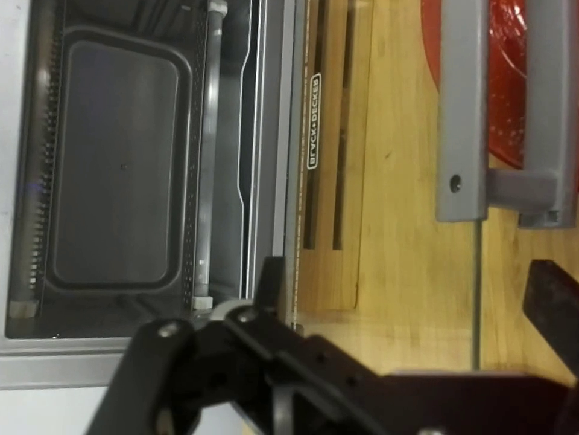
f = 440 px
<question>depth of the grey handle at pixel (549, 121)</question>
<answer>16.7 centimeters</answer>
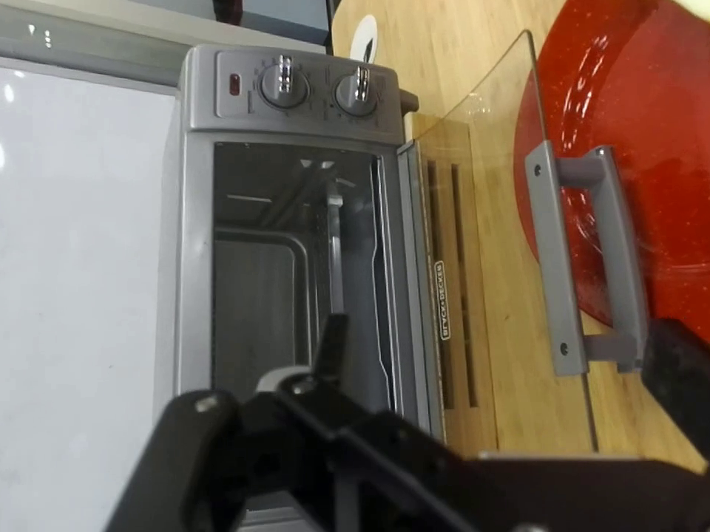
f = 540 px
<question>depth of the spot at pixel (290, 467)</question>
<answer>11.7 centimeters</answer>
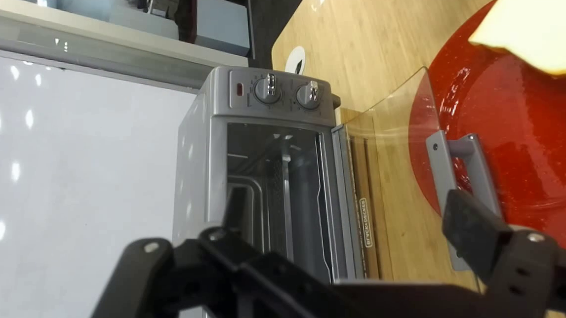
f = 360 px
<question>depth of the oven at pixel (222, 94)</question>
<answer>49.7 centimeters</answer>
